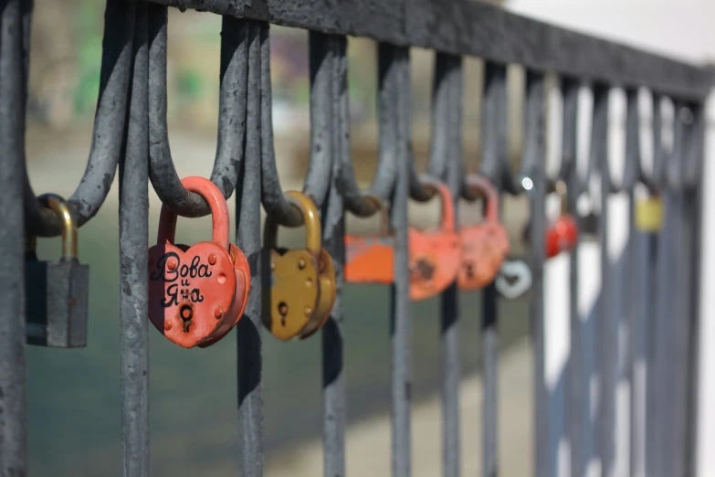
Input: Tell me the width of the rusty padlock located at [196, 278] in the real world.
Output: Close to 5.3 cm.
Input: Let's figure out how wide the curved metal loop located at [226, 114] is.
Output: Something like 5.3 cm.
Input: As seen in the photo, which lies farther from the camera: the curved metal loop located at [226, 114] or the fence vertical bar located at [696, 278]?
Output: The fence vertical bar, it's more distant.
